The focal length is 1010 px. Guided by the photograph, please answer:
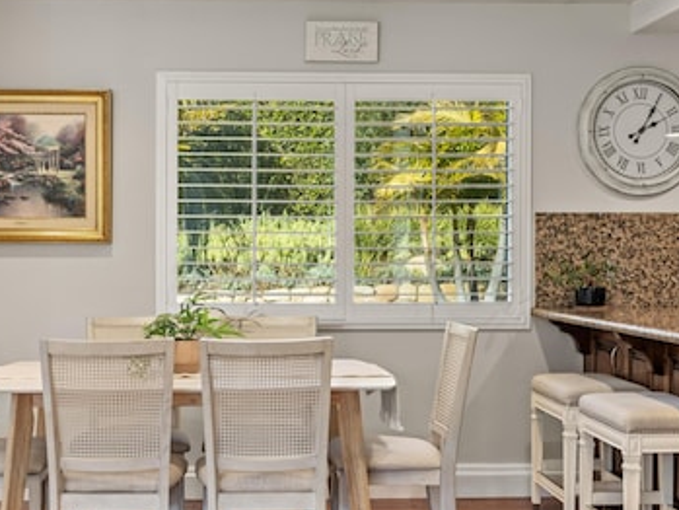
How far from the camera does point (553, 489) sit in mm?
4628

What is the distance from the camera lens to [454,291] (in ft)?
16.9

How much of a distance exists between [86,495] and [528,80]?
10.2 feet

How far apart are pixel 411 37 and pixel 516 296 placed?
142 centimetres

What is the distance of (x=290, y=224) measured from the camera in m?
5.06

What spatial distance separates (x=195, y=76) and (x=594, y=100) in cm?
202

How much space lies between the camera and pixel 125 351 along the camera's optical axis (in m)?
3.14

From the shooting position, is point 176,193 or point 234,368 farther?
point 176,193

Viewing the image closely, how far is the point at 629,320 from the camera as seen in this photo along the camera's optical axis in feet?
14.0

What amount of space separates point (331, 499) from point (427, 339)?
1322mm

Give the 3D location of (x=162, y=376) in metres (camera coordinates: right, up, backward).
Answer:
(-0.57, -0.39, -3.20)

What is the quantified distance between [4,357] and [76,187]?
3.04ft

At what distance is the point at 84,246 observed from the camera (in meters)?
4.96

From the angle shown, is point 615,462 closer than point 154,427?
No

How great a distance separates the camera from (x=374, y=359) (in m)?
5.12

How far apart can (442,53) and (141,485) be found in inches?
112

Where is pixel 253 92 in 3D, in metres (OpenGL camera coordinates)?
(-0.43, 0.81, -5.04)

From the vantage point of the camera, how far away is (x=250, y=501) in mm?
3336

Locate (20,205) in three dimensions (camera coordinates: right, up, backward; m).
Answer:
(-1.59, 0.25, -4.90)

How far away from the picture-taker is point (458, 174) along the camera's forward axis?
16.9 feet
